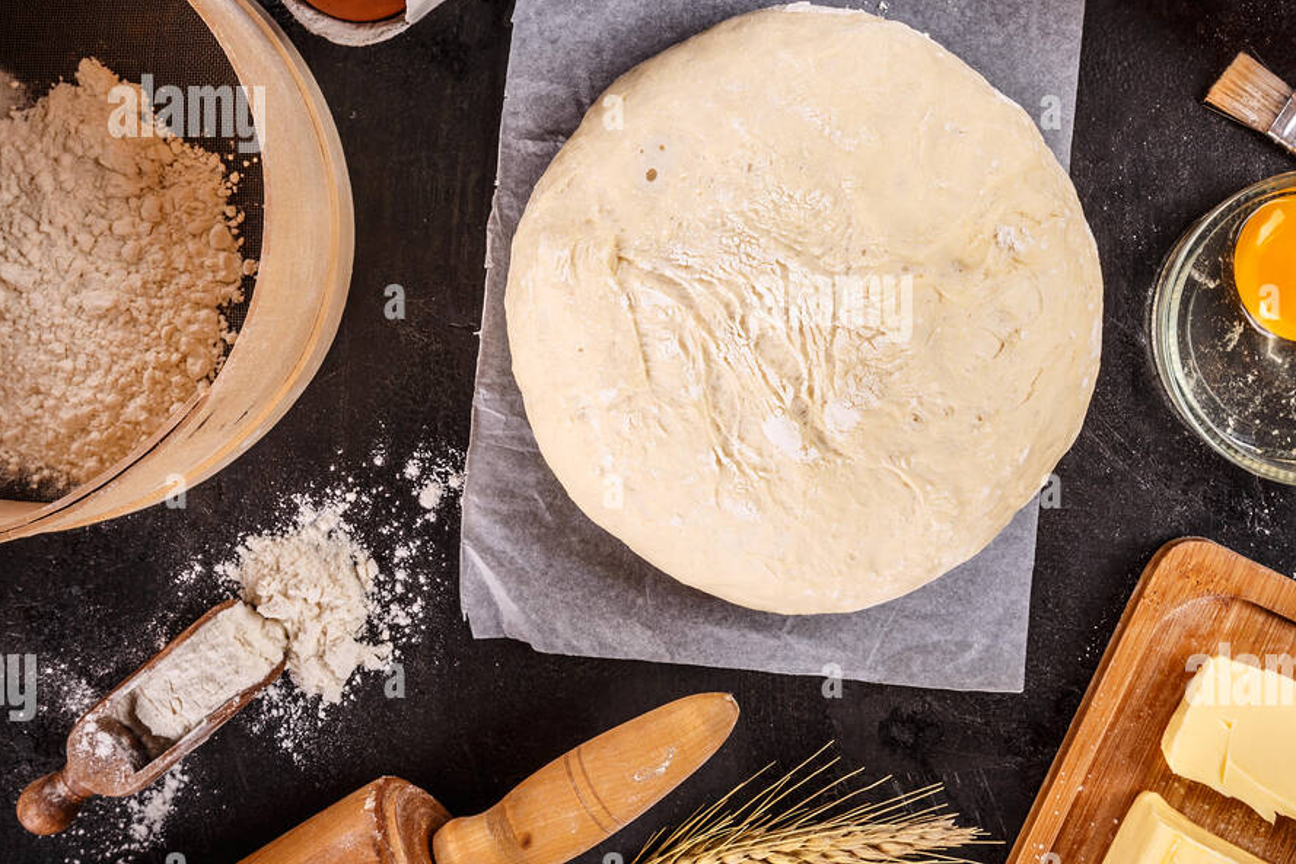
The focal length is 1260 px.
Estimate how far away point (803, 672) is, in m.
0.397
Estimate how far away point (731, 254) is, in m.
0.337
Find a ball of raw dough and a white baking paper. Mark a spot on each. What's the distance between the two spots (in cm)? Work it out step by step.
Ball of raw dough: at (802, 312), depth ≈ 33.4 cm
White baking paper: at (505, 466), depth ≈ 39.2 cm
Gap across the image ≈ 10.4 cm
Depth gap = 39.2 - 33.4 = 5.8 cm
Distance = sqrt(gap across the image^2 + depth gap^2) = sqrt(10.4^2 + 5.8^2) = 11.9 cm
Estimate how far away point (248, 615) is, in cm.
39.4
